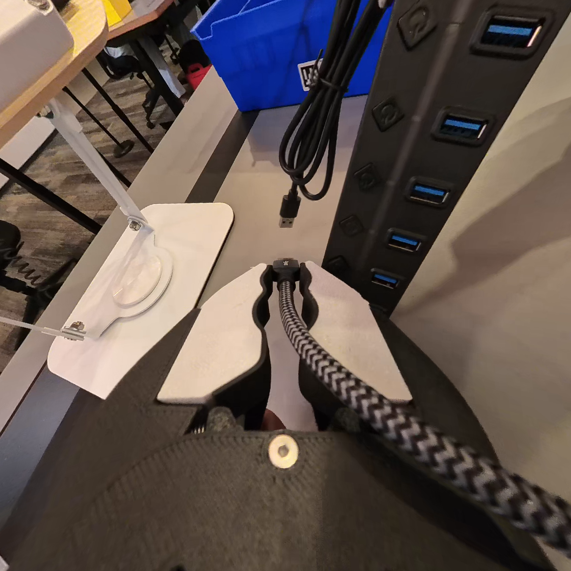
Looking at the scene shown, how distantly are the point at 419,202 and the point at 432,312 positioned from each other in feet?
0.32

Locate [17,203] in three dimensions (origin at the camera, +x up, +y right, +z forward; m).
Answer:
(0.936, -3.048, 2.727)

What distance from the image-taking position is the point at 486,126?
0.07 m

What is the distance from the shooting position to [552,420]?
0.411ft

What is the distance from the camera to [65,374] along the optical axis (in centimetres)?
24.0

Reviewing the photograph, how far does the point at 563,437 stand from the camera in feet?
0.40

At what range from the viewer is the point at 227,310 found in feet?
0.30

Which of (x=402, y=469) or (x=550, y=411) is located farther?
(x=550, y=411)

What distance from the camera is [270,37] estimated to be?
0.895 feet

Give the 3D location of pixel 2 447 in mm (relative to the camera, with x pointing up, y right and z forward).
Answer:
(-154, -271, 229)

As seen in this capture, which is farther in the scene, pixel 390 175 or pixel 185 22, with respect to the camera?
pixel 185 22

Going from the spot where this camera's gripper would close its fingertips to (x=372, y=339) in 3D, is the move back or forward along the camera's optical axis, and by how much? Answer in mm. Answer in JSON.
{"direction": "back", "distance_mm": 63}

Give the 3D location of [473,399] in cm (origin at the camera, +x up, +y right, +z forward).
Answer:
(-6.6, 10.9, 13.9)

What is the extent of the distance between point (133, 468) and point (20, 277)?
2.73 meters

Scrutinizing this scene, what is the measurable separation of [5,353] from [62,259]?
0.73m

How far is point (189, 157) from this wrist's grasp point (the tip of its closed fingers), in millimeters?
321

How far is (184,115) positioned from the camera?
0.44 metres

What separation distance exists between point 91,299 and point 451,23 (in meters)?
0.36

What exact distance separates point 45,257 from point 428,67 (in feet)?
9.18

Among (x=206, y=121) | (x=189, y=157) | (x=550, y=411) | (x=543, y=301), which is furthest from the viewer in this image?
(x=206, y=121)

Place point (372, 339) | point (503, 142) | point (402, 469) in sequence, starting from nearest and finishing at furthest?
point (402, 469) → point (372, 339) → point (503, 142)

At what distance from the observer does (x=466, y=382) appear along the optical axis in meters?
0.14

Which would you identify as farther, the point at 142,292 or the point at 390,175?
the point at 142,292

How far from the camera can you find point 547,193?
0.18 m

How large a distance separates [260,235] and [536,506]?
0.774 ft

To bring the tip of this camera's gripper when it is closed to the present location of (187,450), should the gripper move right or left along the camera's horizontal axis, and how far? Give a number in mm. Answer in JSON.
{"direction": "left", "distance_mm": 20}

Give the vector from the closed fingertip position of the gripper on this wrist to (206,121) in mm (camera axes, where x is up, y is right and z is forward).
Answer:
(262, -131, 256)
